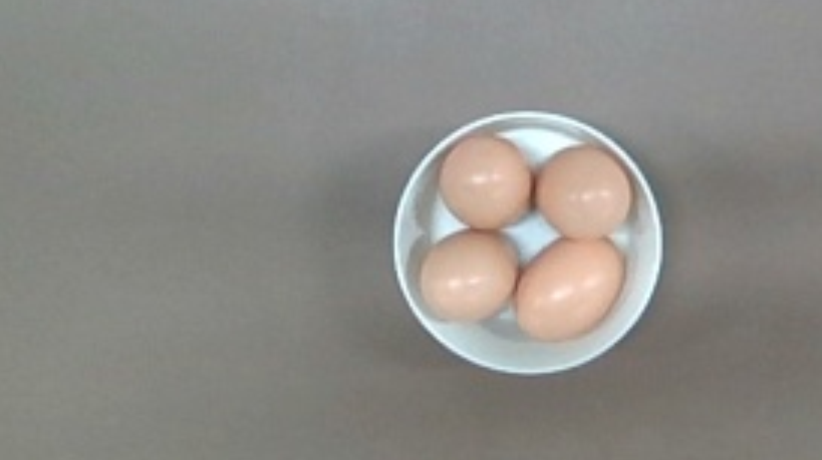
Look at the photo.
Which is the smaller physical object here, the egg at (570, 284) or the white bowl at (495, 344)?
egg

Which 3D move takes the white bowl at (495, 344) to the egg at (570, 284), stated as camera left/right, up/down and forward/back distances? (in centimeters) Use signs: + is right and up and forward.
(3.5, 3.0, -1.9)

